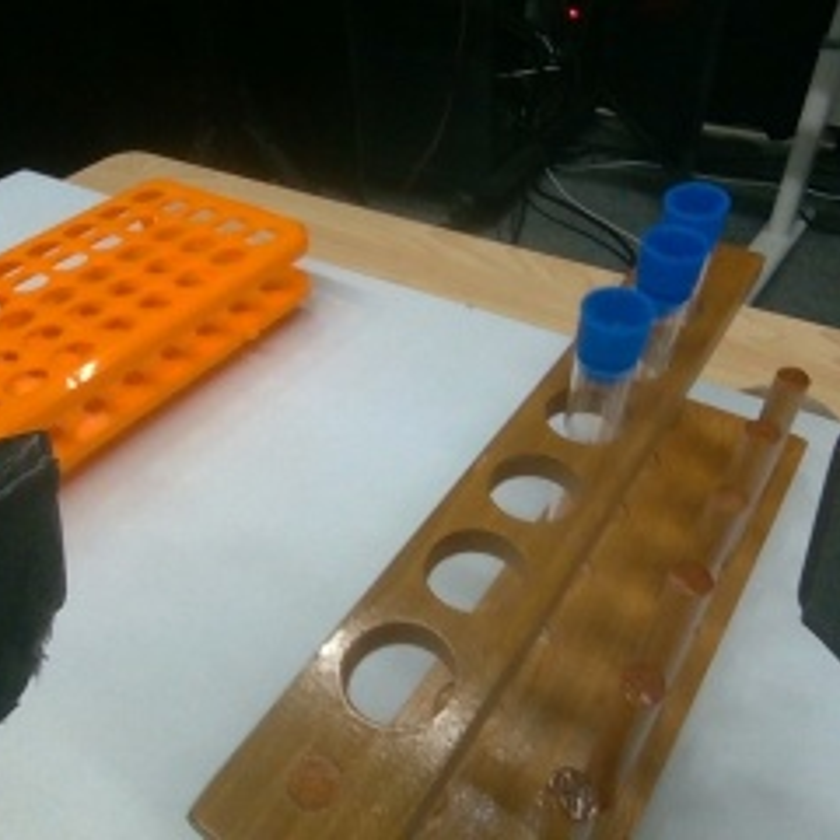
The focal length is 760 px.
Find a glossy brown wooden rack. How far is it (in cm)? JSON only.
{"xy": [519, 743], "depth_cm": 21.0}
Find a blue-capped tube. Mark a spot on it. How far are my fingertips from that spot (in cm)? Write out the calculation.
Where the fingertips would meet: pixel (412, 463), depth ~ 11.2 cm
Blue-capped tube: pixel (614, 330), depth ~ 16.5 cm
Forward = object depth - fingertip depth = 16.5 - 11.2 = 5.3 cm
Right of the fingertips ~ 4.8 cm
Down from the fingertips ~ -2.6 cm
Total distance = sqrt(forward**2 + right**2 + down**2) = sqrt(5.3**2 + 4.8**2 + (-2.6)**2) = 7.6 cm
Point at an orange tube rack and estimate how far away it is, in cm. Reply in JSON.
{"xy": [71, 330], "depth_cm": 32.7}
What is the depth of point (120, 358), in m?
0.313
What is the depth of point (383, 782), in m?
0.137
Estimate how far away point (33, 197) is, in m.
0.552
